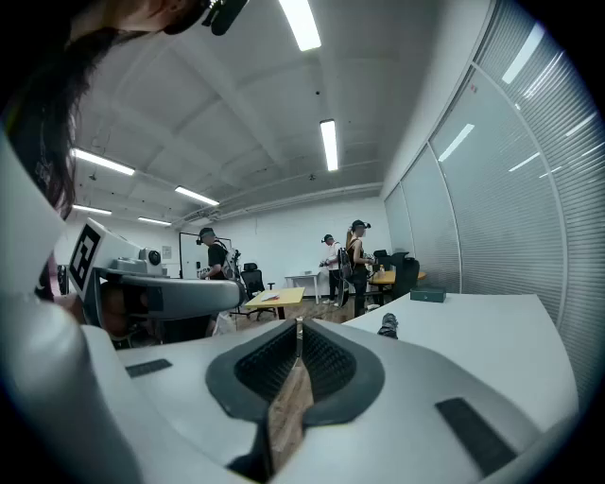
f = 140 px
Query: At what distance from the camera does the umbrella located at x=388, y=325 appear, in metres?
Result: ~0.51 m
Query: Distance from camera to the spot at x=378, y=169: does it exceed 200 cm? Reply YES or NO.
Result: YES
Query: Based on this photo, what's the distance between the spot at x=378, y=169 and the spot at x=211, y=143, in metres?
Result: ~3.79 m
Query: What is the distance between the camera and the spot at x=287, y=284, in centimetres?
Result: ~361 cm
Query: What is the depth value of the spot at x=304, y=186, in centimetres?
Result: ~374 cm
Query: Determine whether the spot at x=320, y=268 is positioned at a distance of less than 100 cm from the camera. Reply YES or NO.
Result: NO
